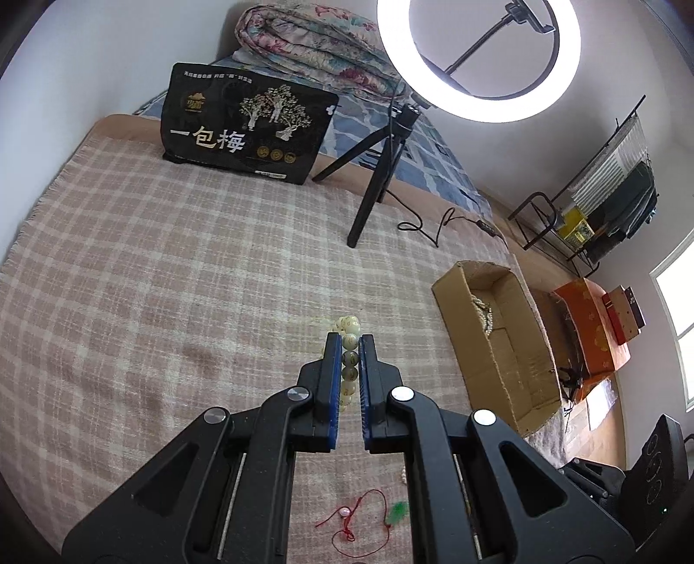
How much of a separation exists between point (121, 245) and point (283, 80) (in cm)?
27.2

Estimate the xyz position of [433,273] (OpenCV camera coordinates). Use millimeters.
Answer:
(136, 0, 411)

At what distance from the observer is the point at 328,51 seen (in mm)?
720

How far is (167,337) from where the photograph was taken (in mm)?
195

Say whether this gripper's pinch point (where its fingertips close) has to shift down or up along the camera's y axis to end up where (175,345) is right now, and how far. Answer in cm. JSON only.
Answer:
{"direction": "down", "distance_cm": 2.9}

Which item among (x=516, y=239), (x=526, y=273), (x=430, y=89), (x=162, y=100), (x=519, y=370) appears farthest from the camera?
(x=516, y=239)

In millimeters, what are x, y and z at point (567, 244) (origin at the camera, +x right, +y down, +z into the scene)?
(1887, -255, 1717)

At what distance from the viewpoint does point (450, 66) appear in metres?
0.219

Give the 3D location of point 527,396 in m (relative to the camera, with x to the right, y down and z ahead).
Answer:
(0.300, 0.205, 0.339)

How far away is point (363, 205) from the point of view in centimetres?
35.3

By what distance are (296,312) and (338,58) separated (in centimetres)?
95.5

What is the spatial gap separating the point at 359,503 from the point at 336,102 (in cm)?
45.7

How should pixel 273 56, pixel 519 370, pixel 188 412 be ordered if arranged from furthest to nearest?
pixel 273 56
pixel 519 370
pixel 188 412

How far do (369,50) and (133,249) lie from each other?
961 millimetres

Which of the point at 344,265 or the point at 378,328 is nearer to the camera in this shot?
the point at 378,328

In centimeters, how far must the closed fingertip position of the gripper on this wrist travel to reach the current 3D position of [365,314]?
17.9

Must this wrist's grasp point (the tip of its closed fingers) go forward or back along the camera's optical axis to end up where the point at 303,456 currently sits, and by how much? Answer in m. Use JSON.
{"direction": "forward", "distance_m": 0.061}

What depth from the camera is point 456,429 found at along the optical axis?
0.216 ft

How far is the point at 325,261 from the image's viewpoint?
0.328m

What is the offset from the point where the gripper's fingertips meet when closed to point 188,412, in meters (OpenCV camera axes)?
(-0.131, 0.080, 0.040)

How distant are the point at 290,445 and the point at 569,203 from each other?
245.0 centimetres

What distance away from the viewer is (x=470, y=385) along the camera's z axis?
30.0 cm

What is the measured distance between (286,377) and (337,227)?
221 millimetres

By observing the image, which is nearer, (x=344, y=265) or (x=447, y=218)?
(x=344, y=265)

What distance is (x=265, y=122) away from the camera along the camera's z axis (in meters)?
0.305

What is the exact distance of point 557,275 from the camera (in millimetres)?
1819

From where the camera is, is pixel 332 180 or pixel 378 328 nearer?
pixel 378 328
